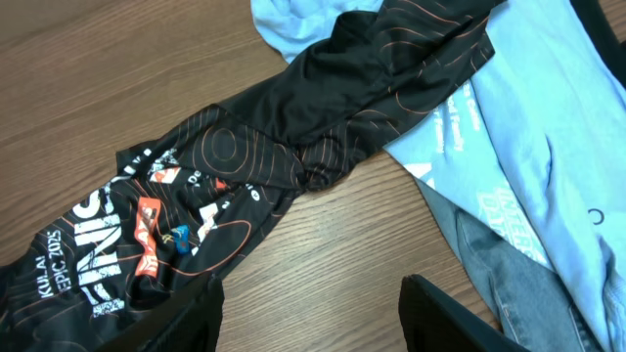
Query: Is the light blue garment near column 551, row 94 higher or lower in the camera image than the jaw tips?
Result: higher
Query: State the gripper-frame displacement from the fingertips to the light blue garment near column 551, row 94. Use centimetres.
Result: 24.5 right, 1.2 up, 25.8 forward
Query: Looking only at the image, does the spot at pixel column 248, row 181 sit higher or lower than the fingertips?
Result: higher
